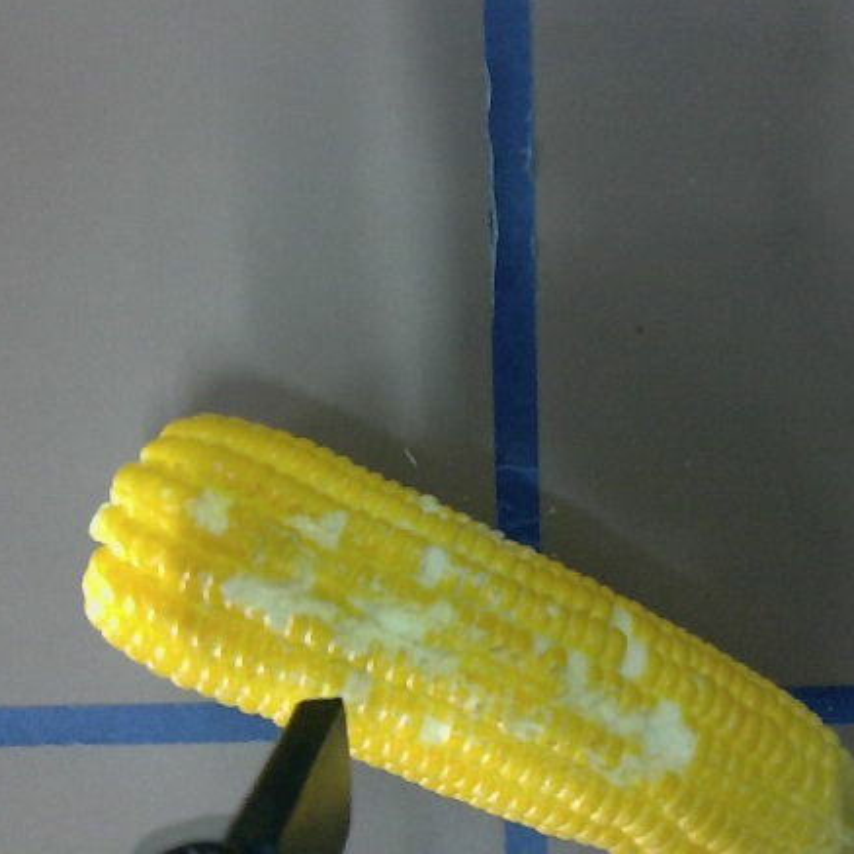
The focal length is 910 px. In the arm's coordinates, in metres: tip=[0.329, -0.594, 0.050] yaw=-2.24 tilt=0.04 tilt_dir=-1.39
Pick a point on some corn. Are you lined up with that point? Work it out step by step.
Corn: pixel (270, 575)
Going straight down, the gripper lands at: (611, 690)
Gap right in the picture ≈ -0.061 m
Gap up in the picture ≈ 0.024 m
Picture right, in the arm's axes = (cos(yaw), sin(yaw)) = (cos(-2.24), sin(-2.24)) = (-0.620, -0.784)
Picture up, in the arm's axes = (-sin(yaw), cos(yaw)) = (0.784, -0.620)
Move = gap right × picture right + gap up × picture up = -0.061 × (-0.620, -0.784) + 0.024 × (0.784, -0.620) = (0.057, 0.033) m
Goal = tip + move = (0.329, -0.594) + (0.057, 0.033) = (0.386, -0.561) m
Length of the move = √(0.057² + 0.033²) = 0.066 m
Lined up (within 0.02 m)? 0.066 ≥ 0.02, so no
